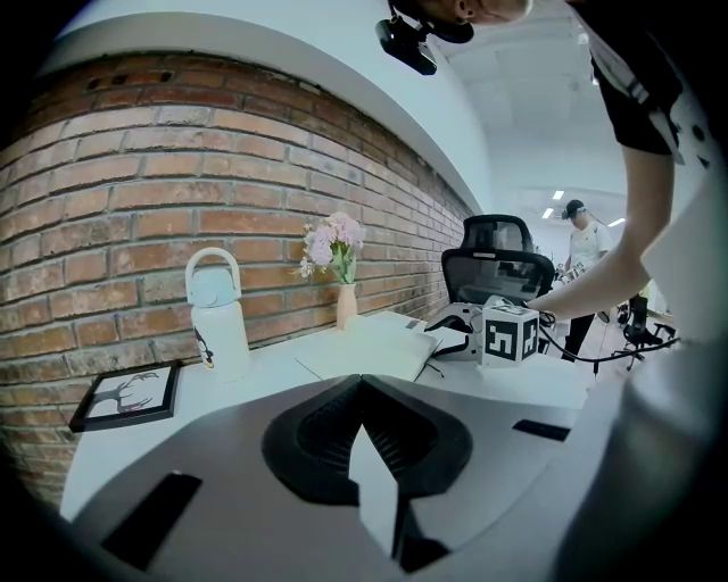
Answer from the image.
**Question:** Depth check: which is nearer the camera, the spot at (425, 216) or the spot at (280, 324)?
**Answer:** The spot at (280, 324)

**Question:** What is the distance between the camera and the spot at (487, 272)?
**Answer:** About 630 millimetres

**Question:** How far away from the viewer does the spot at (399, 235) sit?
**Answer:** About 669 millimetres

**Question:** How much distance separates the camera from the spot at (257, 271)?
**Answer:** About 332 millimetres

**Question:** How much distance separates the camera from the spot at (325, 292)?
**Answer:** About 465 millimetres

